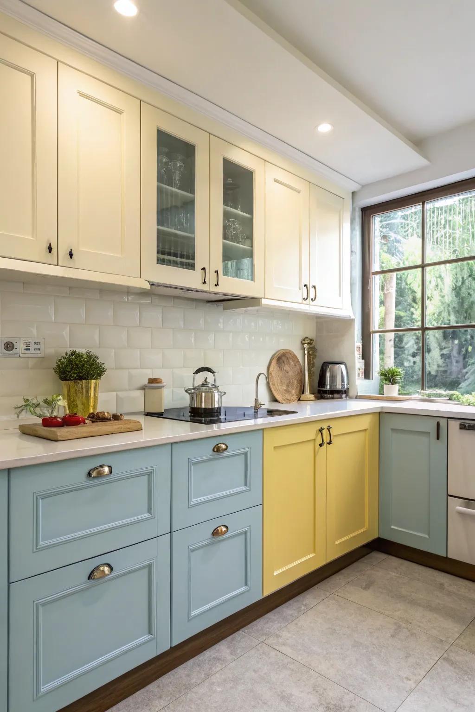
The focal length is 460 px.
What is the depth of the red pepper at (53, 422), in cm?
160.9
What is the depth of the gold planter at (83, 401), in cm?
192.6
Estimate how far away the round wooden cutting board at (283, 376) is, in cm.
320.1
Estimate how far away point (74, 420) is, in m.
1.64
